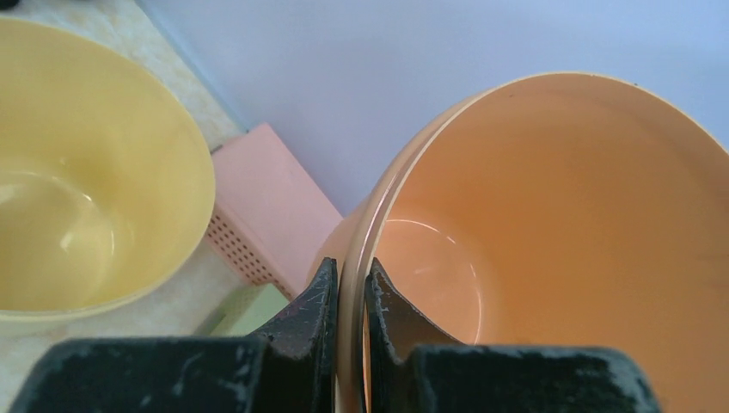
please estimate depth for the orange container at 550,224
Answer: 24.7 centimetres
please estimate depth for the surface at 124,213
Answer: 50.7 centimetres
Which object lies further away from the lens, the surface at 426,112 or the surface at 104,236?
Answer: the surface at 426,112
